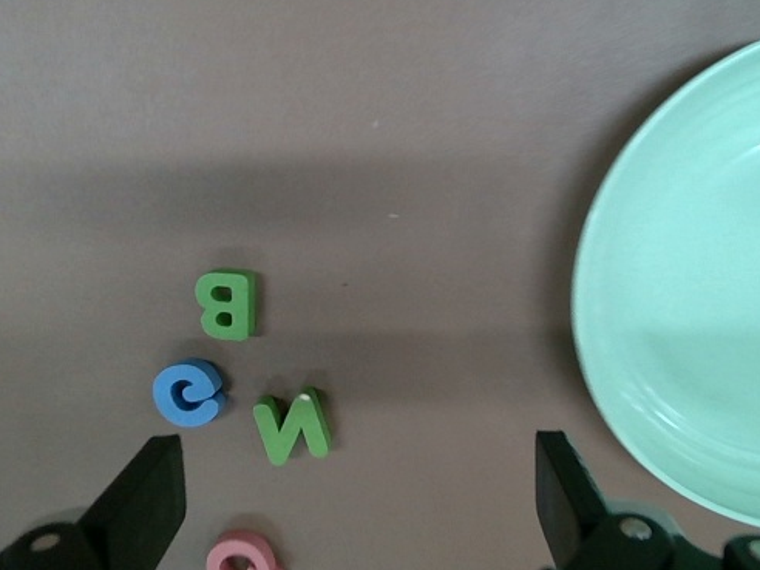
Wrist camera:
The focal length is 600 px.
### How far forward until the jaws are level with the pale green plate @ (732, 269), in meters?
0.082

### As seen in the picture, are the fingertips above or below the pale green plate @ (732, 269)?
below

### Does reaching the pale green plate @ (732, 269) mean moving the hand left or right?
right

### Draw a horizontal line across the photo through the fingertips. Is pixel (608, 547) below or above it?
below

